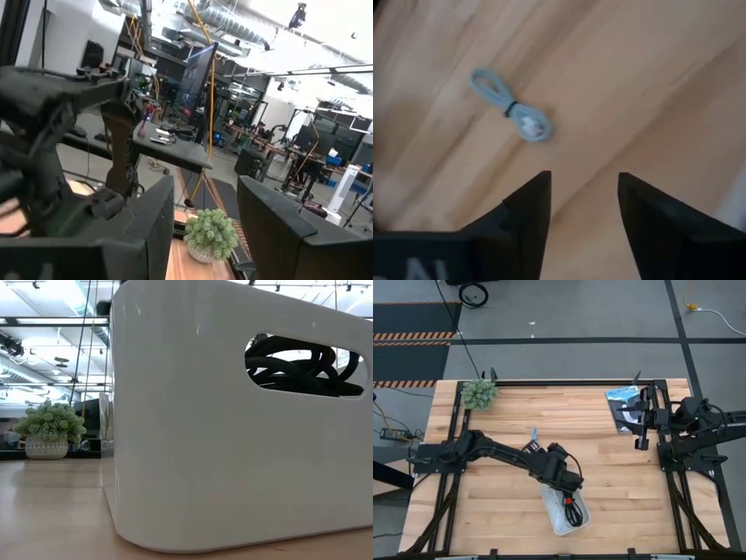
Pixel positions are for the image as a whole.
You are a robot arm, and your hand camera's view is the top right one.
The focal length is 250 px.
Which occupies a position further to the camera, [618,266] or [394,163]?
[394,163]

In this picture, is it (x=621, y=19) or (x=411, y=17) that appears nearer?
(x=621, y=19)

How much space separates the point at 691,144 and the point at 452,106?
26.1 cm

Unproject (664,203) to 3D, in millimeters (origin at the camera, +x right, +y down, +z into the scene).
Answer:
(32, 19, 76)

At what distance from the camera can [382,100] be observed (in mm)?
354

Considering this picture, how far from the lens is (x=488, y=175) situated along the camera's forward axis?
0.29m

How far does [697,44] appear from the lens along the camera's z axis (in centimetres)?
20.0

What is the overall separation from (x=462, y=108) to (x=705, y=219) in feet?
0.93

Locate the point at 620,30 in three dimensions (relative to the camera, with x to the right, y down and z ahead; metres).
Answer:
(0.054, -0.099, 0.226)

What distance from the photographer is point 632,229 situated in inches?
3.55

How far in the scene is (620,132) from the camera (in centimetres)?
22.7

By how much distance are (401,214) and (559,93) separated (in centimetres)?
28.5

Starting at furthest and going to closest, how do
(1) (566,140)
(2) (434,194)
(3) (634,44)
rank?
(2) (434,194)
(1) (566,140)
(3) (634,44)

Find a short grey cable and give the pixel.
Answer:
[510,110]

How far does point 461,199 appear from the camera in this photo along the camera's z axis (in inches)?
12.07

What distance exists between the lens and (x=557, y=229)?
0.842 ft

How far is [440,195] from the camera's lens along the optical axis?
32.0cm
